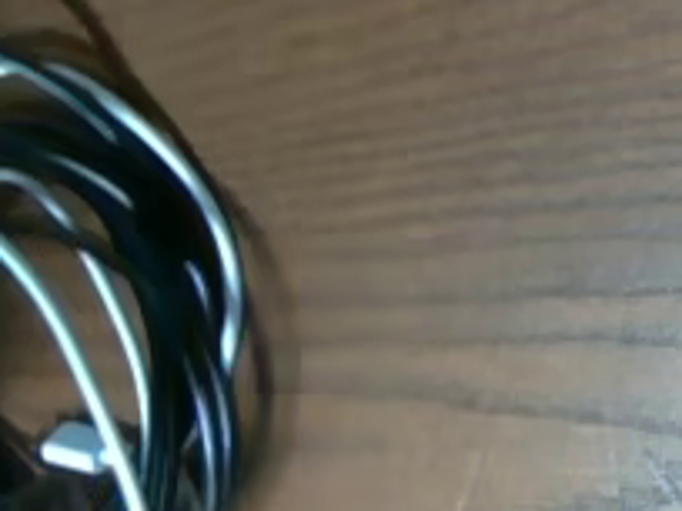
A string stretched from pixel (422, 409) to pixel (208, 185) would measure 6.4 cm.
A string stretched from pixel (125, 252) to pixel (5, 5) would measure 6.4 cm.
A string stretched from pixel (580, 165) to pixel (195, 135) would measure 8.7 cm.
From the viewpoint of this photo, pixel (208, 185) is 23.4 cm away.
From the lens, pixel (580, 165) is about 17.9 cm away.
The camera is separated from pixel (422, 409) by 21.4 cm.
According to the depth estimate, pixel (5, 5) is 25.9 cm from the camera.
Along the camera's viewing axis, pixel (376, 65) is 20.0 cm out.
